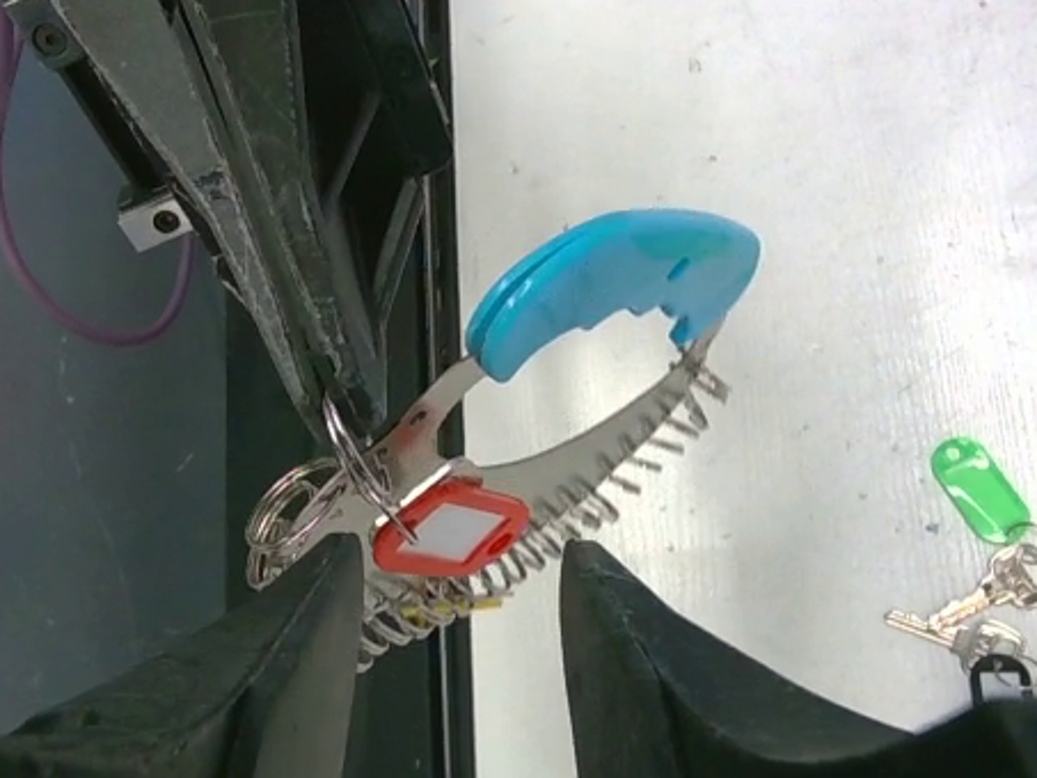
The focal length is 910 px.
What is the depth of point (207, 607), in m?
0.541
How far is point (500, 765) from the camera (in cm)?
45.3
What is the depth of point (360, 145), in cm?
17.6
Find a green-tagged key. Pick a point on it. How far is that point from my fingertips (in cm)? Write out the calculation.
Where the fingertips would meet: at (460, 559), depth ≈ 14.9 cm
Green-tagged key: at (990, 504), depth ≈ 37.7 cm
Forward = object depth − fingertip depth = 37.7 − 14.9 = 22.8 cm
Right of the fingertips ≈ 21.8 cm
Down from the fingertips ≈ 0.6 cm
Distance = √(forward² + right² + down²) = √(22.8² + 21.8² + 0.6²) = 31.6 cm
